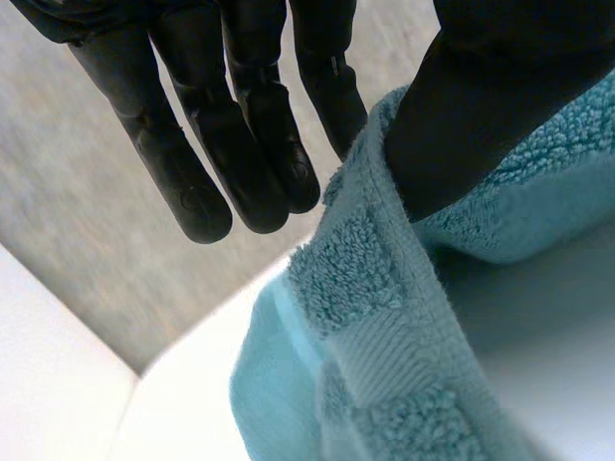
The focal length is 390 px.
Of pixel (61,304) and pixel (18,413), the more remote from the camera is pixel (61,304).
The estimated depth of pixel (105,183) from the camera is 59 cm.
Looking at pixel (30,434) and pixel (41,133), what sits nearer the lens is pixel (30,434).
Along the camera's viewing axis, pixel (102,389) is 53 cm out.
